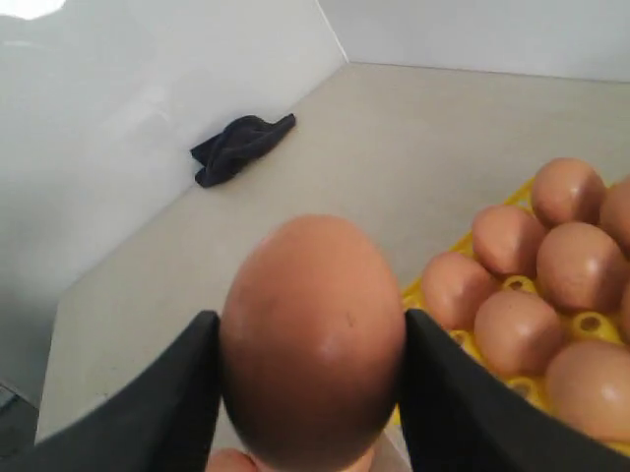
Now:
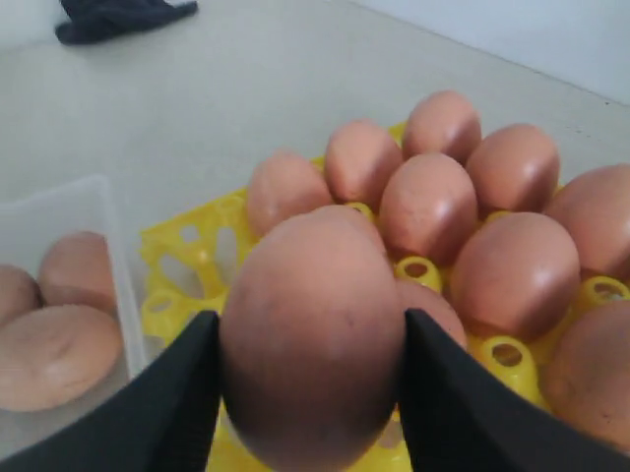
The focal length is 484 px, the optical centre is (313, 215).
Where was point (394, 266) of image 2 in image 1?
[568, 324]
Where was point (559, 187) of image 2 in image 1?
out of view
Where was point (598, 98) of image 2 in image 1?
out of view
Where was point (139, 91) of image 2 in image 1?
[280, 211]
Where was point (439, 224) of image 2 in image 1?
[594, 282]
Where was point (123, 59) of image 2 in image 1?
[256, 186]
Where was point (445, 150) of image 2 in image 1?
[576, 211]
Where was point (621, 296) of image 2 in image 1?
out of view
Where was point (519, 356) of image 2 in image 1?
out of view
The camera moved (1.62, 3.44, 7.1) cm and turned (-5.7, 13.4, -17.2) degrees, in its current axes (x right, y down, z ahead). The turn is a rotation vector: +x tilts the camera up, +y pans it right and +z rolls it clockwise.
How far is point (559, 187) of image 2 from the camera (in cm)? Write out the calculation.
Match in image 1: out of view, so can't triangulate
Estimated depth ≈ 22.1 cm
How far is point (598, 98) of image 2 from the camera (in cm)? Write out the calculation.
Match in image 1: out of view, so can't triangulate
Estimated depth ≈ 38.4 cm
